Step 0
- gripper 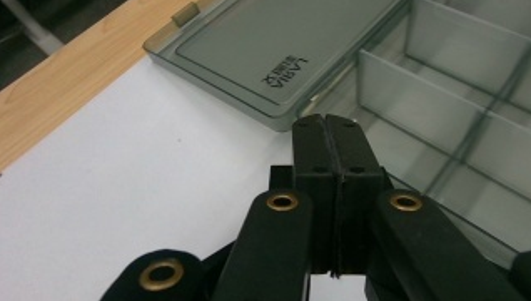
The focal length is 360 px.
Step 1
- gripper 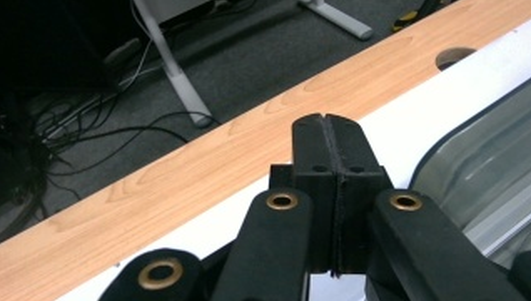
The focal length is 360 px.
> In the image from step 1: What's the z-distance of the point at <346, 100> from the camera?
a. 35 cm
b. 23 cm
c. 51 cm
a
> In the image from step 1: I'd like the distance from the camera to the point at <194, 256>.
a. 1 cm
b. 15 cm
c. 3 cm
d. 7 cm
d
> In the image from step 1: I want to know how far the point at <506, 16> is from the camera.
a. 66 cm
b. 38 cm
b
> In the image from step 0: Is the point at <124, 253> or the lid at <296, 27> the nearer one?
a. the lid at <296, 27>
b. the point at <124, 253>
b
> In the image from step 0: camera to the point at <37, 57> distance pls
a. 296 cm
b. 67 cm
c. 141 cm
c
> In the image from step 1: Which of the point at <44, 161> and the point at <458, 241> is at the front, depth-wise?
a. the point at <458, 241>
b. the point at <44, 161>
a
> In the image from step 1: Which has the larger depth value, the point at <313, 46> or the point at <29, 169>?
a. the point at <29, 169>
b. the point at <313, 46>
b
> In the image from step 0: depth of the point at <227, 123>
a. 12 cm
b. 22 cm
b
